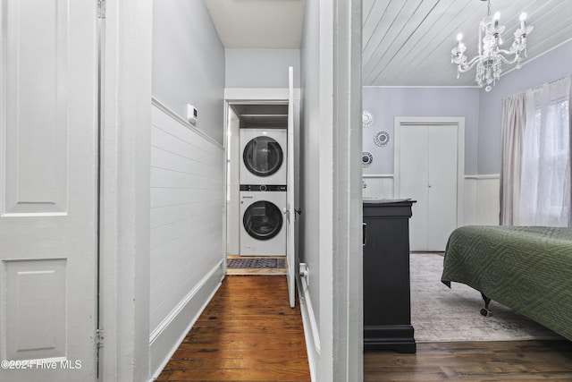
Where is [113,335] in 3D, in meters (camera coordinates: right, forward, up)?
(-0.76, 1.23, -0.64)

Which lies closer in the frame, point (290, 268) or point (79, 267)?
point (79, 267)

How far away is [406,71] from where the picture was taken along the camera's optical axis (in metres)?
3.88

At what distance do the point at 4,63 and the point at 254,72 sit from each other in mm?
2299

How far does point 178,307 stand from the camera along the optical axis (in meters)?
1.76

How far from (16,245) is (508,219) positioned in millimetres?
4808

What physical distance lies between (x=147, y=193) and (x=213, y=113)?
59.3 inches

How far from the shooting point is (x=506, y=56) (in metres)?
3.49

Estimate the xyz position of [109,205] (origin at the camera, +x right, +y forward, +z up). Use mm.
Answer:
(-784, 1233, -64)

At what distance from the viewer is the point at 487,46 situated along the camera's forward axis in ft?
7.83

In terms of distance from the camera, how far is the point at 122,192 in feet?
4.09

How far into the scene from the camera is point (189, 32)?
1.99m

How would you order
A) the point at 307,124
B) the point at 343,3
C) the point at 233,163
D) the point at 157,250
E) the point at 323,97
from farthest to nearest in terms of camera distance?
the point at 233,163
the point at 307,124
the point at 157,250
the point at 323,97
the point at 343,3

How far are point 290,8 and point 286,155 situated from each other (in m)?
1.91

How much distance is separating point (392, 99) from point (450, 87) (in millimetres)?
924

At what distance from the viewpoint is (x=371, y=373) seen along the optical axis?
146cm

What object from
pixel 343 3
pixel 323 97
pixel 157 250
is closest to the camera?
pixel 343 3

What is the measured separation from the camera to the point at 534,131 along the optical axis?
3.38m

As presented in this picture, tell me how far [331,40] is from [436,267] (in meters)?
3.48

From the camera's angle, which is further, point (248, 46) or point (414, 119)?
point (414, 119)

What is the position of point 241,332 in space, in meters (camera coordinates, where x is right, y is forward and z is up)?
(-0.30, 1.89, -0.96)

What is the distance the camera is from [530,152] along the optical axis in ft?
11.2

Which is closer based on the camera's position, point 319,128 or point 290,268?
point 319,128
